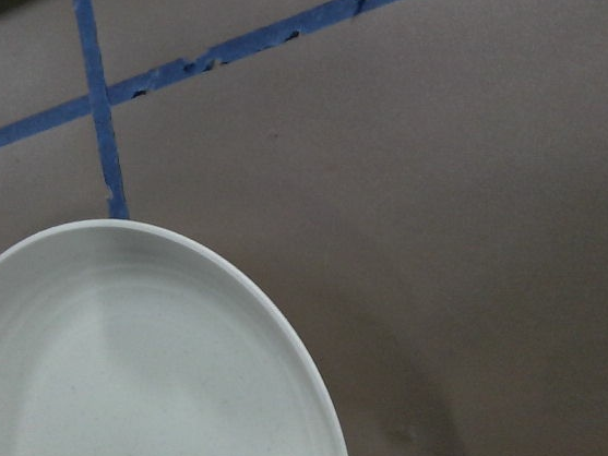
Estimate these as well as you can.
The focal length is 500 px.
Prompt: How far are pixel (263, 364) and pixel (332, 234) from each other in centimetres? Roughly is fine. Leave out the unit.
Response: 6

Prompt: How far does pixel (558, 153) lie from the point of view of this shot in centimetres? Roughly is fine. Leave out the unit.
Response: 18

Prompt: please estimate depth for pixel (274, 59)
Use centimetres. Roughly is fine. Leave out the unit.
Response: 21

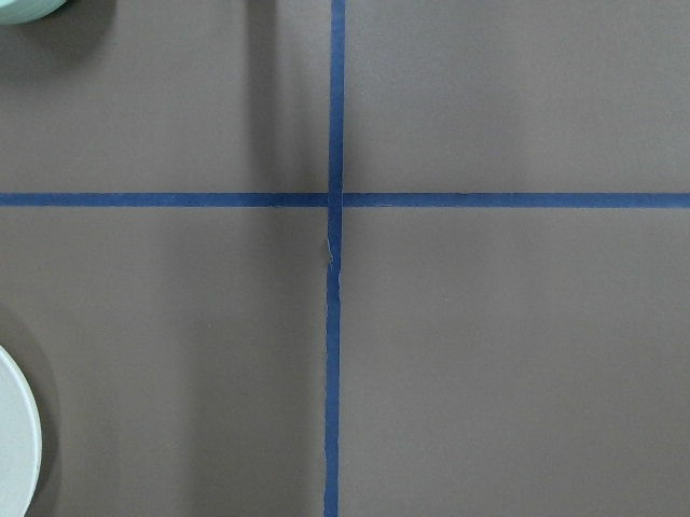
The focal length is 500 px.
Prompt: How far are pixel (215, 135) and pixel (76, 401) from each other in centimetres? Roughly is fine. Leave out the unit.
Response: 22

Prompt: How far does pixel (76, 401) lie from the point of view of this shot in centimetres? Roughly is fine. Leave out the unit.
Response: 36

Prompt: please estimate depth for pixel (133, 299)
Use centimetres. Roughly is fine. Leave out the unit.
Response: 36

